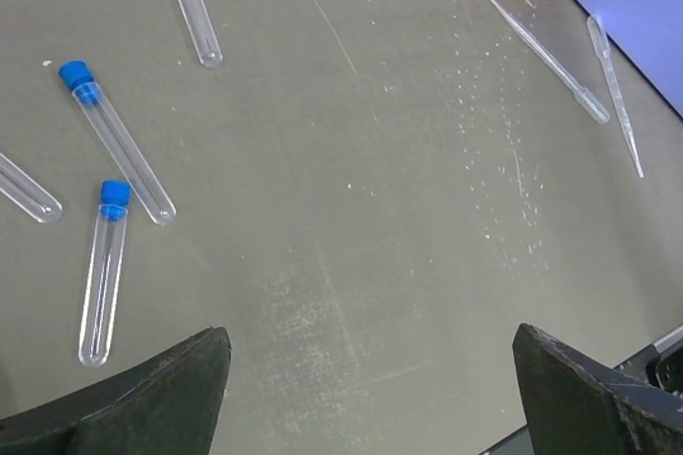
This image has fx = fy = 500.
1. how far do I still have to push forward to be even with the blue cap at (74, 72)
14.4cm
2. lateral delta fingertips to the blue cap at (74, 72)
14.3cm left
